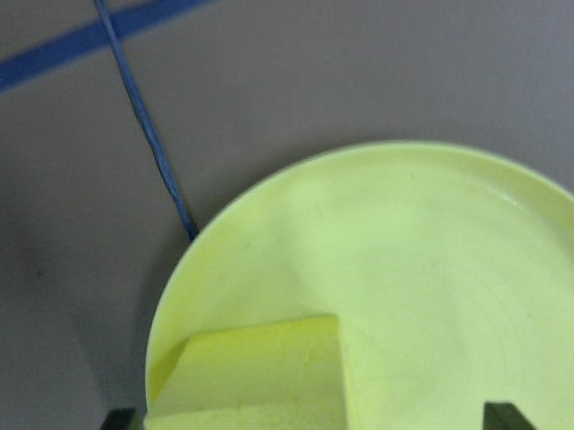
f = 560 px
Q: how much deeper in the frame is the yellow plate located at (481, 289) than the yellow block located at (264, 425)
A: 4.2 centimeters
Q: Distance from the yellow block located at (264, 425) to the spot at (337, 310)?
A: 6.2 centimeters
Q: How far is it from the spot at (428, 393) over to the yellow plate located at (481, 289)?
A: 4.9 centimeters
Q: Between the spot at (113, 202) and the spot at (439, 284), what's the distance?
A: 13.4 centimeters
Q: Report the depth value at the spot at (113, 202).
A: 22.5 centimeters
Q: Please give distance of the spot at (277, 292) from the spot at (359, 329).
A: 3.7 centimeters
